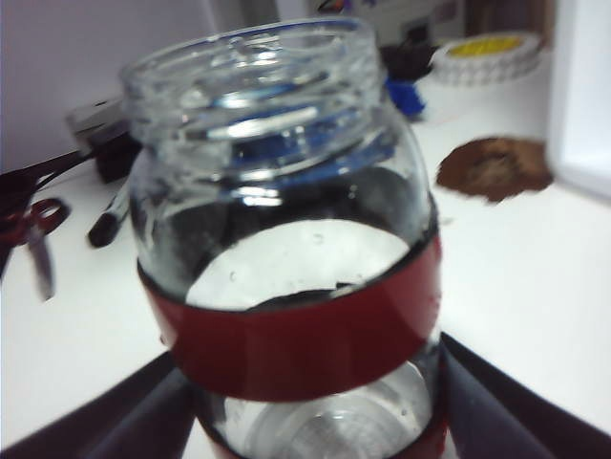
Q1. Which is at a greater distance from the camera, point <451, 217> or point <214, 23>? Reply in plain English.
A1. Comparing point <214, 23> and point <451, 217>, the more distant object is point <214, 23>.

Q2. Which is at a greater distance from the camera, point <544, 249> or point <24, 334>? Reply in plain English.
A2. Comparing point <24, 334> and point <544, 249>, the more distant object is point <24, 334>.

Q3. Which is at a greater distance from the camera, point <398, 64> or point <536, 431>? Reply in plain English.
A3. Comparing point <536, 431> and point <398, 64>, the more distant object is point <398, 64>.

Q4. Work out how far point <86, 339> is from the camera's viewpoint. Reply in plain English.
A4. The range from the camera to point <86, 339> is 9.4 inches.

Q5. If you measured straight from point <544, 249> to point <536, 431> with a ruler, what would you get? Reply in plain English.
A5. The estimated distance from point <536, 431> to point <544, 249> is 6.8 inches.

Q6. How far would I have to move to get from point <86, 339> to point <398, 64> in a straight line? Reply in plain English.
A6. As the crow flies, point <86, 339> to point <398, 64> is 17.8 inches.

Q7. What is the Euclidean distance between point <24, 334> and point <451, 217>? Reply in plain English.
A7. The distance separating point <24, 334> and point <451, 217> is roughly 10.3 inches.

